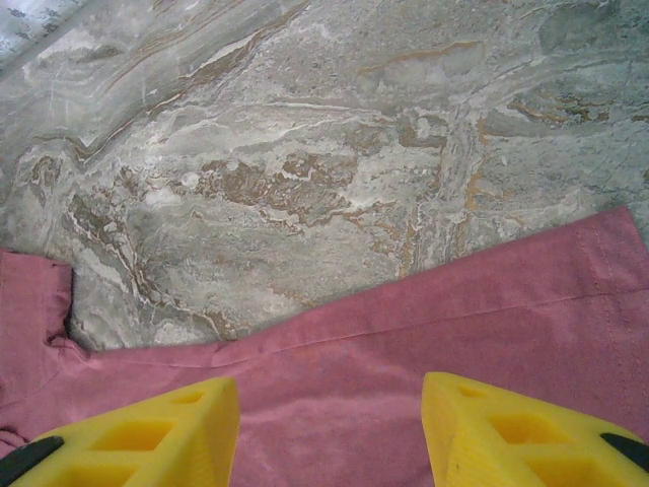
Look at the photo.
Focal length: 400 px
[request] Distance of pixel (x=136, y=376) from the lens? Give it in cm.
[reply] 29
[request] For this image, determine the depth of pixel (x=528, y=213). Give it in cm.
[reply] 18
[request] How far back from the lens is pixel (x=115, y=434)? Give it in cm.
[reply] 7
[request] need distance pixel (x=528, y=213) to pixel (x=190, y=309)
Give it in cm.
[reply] 22
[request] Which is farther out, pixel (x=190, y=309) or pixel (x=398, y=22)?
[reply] pixel (x=190, y=309)
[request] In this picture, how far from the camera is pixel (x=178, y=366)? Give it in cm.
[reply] 27
